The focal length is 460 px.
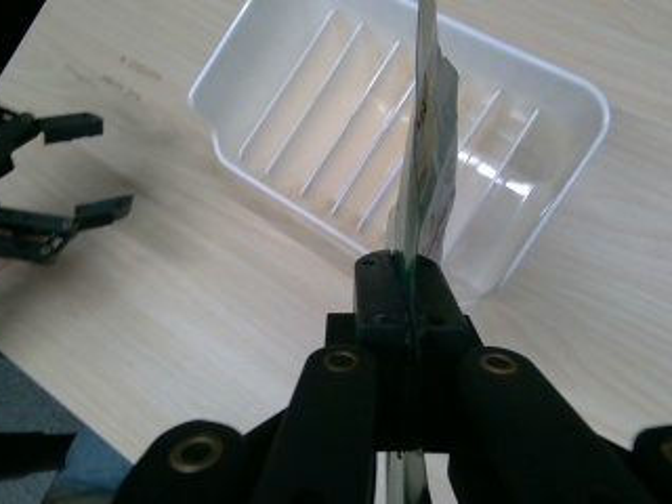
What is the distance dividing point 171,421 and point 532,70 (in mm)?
362

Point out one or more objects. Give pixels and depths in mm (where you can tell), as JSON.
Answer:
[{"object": "ribbed tray", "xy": [301, 103], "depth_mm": 319}, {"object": "packet", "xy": [433, 135]}]

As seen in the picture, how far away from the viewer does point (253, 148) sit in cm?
32.3

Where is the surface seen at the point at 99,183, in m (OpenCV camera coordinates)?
(-0.216, -0.062, 0.420)

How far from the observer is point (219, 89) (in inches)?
12.22

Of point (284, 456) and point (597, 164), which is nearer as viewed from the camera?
point (284, 456)

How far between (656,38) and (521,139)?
4.74 inches

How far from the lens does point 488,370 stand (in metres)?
0.069

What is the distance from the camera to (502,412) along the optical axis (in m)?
0.060

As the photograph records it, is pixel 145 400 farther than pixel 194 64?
No

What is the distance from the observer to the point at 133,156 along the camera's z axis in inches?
16.35

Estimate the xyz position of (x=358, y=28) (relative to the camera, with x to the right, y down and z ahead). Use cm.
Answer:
(1.5, -15.2, 31.0)

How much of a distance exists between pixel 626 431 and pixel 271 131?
0.313 metres

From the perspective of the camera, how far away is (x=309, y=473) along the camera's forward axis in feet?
0.165

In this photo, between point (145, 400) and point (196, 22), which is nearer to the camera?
point (145, 400)

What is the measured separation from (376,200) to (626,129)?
0.622 feet

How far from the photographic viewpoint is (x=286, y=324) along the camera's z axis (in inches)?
14.16

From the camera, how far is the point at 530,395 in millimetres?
63
